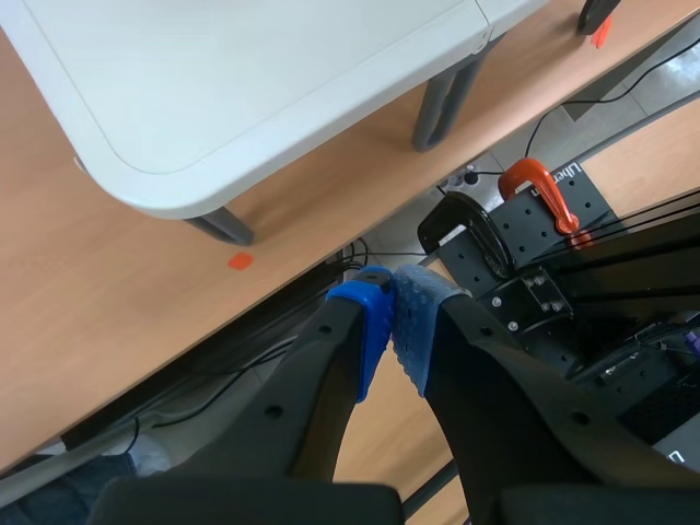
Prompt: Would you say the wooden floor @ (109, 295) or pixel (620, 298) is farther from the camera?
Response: the wooden floor @ (109, 295)

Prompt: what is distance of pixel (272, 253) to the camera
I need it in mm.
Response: 489 mm

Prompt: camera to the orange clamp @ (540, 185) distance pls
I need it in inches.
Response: 18.2 in

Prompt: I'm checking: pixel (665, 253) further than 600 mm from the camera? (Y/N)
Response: N

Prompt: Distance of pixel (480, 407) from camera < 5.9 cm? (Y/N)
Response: N

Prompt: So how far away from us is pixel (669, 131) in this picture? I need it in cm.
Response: 48.6 cm

